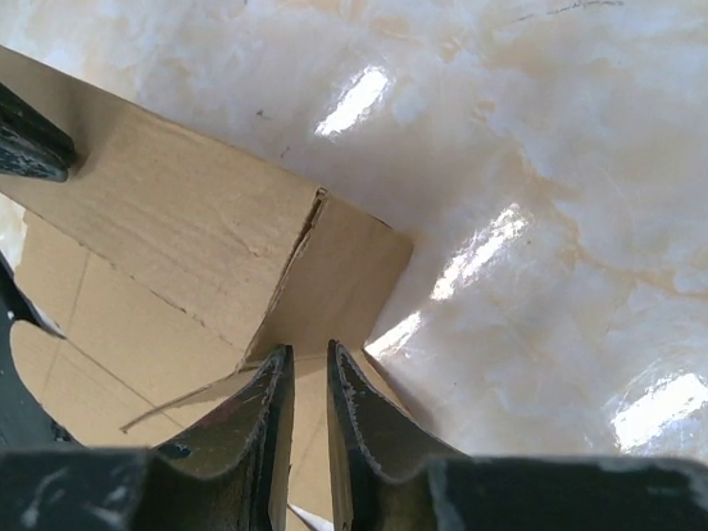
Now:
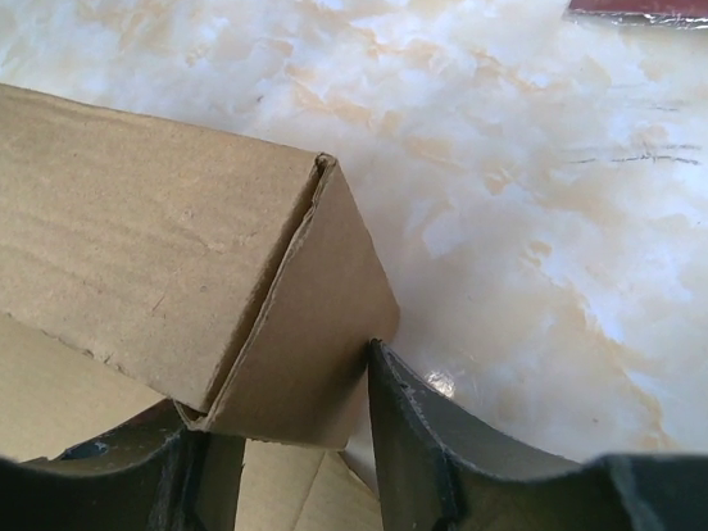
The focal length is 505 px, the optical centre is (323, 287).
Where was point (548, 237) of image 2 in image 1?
[492, 96]
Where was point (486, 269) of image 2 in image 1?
[443, 131]
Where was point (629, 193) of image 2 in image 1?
[561, 43]
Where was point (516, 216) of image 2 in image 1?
[466, 80]
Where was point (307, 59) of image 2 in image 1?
out of view
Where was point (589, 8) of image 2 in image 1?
out of view
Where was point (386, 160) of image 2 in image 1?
[357, 44]
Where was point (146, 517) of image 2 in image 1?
on the gripper
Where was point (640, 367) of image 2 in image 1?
[564, 196]
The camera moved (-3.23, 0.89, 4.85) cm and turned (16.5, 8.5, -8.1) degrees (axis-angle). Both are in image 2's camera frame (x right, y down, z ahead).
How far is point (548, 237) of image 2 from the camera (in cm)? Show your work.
In image 1: (492, 96)
Lens distortion: small
Corrected for the turn = (492, 96) rotated by (-16.5, -8.5, 8.1) degrees = (418, 271)
Disparity in x = 418 - 548 = -130 px
Pixels from centre = 418 - 323 = 95 px
Depth = (focal length * move right - pixels from centre * move ahead) / disparity = (505 * (-3.23) - 95 * 4.85) / (-130) = (-1631.15 - 460.75) / (-130) = -2091.9 / (-130) = 16.1 cm
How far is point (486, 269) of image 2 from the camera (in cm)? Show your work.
In image 1: (443, 131)
Lens distortion: small
Corrected for the turn = (443, 131) rotated by (-16.5, -8.5, 8.1) degrees = (372, 295)
Disparity in x = 372 - 486 = -114 px
Pixels from centre = 372 - 323 = 49 px
Depth = (focal length * move right - pixels from centre * move ahead) / disparity = (505 * (-3.23) - 49 * 4.85) / (-114) = (-1631.15 - 237.65) / (-114) = -1868.8 / (-114) = 16.4 cm
